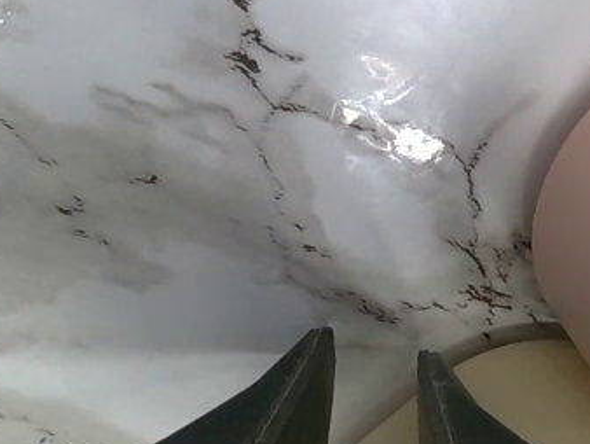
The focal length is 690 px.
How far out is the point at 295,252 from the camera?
0.138 meters

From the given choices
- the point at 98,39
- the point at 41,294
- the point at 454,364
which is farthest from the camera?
the point at 454,364

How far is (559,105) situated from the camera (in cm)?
12.9

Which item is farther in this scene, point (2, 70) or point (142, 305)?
point (142, 305)

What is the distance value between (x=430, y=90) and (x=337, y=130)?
0.060 feet

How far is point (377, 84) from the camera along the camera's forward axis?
122mm

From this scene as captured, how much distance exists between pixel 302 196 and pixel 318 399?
0.038 metres

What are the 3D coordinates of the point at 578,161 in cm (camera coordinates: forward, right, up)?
(12.0, 5.1, 1.1)

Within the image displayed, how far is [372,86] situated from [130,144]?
0.042 m

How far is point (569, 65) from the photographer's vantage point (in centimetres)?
12.5

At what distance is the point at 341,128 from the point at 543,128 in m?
0.041

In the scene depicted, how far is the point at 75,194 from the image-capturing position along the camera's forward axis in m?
0.124

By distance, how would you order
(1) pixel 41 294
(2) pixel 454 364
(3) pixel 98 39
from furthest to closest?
(2) pixel 454 364
(1) pixel 41 294
(3) pixel 98 39

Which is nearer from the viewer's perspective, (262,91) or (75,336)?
(262,91)

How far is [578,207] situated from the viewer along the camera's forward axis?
117mm

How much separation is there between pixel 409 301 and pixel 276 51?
0.208 ft

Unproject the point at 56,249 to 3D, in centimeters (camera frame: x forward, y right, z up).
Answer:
(12.9, -4.2, -0.5)

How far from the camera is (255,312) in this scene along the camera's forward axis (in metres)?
0.145

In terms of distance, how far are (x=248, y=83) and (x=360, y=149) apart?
2.4 cm

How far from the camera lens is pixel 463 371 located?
0.519 feet

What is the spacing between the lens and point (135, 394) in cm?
15.1

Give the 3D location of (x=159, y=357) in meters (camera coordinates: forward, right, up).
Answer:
(0.147, -0.028, -0.029)
